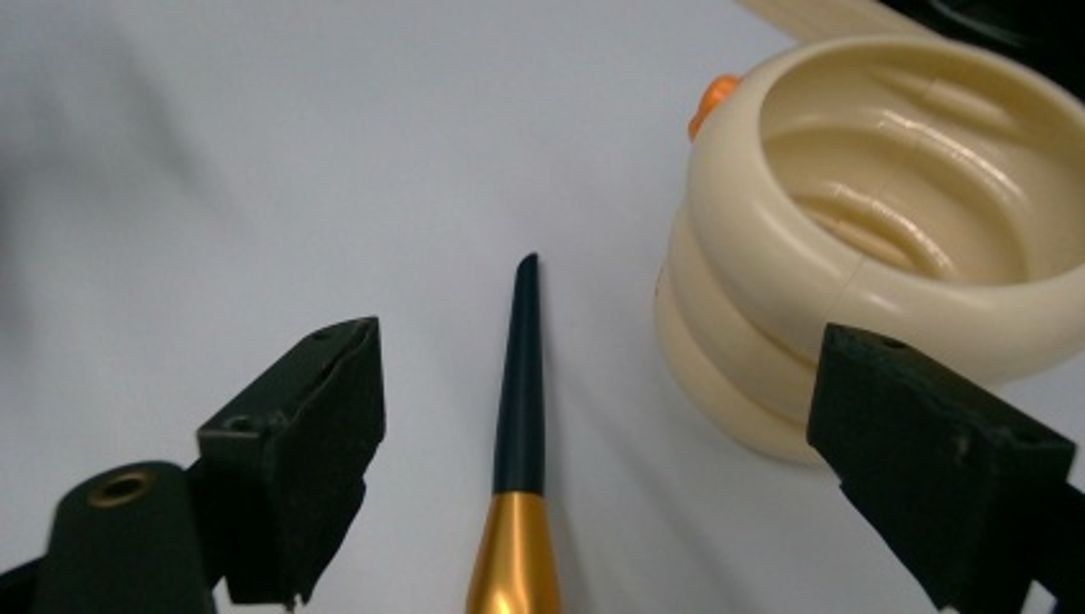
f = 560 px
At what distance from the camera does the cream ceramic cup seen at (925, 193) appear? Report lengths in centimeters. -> 17.5
